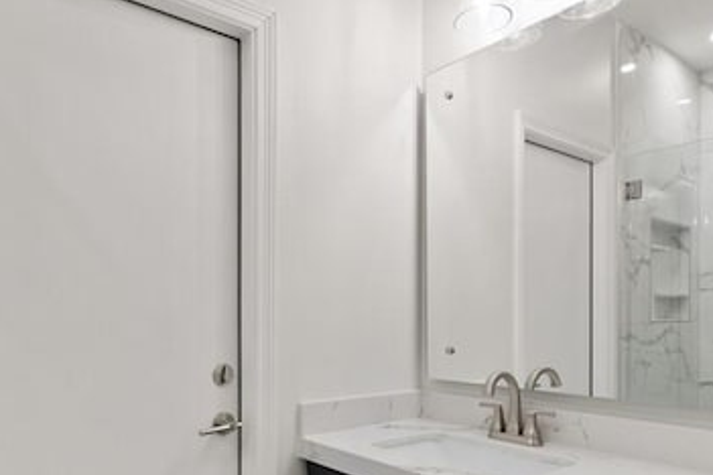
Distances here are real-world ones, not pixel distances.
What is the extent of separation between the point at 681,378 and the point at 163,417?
4.34 ft

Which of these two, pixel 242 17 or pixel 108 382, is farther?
pixel 242 17

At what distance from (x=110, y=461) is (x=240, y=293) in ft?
1.94

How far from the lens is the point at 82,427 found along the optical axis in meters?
1.32

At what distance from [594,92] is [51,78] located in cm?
143

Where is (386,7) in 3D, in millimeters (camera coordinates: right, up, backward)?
(87, 777, -2157)

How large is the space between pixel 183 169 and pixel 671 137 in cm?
126

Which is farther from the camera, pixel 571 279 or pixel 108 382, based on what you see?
pixel 571 279

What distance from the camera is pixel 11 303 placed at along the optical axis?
124 centimetres

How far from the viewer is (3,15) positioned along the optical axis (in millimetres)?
1312

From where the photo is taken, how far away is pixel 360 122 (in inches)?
79.4

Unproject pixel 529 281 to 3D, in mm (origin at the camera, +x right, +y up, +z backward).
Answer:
(517, -145, -1855)

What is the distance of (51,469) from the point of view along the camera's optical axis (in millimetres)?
1258

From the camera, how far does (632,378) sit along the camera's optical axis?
5.20ft

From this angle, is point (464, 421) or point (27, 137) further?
point (464, 421)

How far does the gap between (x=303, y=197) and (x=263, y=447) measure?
760mm

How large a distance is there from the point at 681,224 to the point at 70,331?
153cm

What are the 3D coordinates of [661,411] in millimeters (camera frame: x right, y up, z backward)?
(762, -449, -1528)

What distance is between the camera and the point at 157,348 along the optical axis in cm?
149

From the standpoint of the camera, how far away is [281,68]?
1.81m

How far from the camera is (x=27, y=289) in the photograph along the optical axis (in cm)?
127
